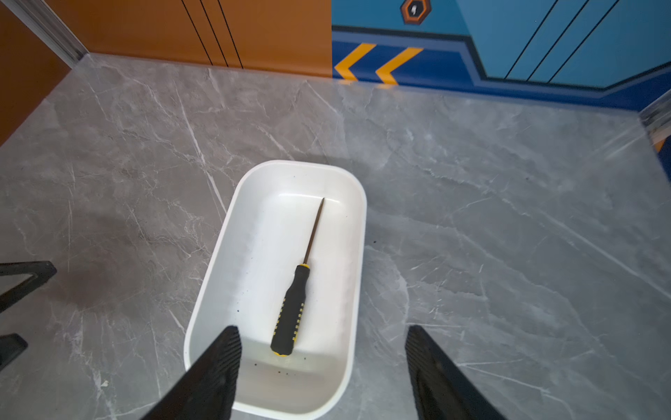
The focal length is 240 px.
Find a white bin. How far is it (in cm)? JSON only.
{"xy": [292, 387], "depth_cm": 25.1}
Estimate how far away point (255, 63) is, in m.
0.510
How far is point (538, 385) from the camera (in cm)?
25.4
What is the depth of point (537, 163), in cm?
37.2
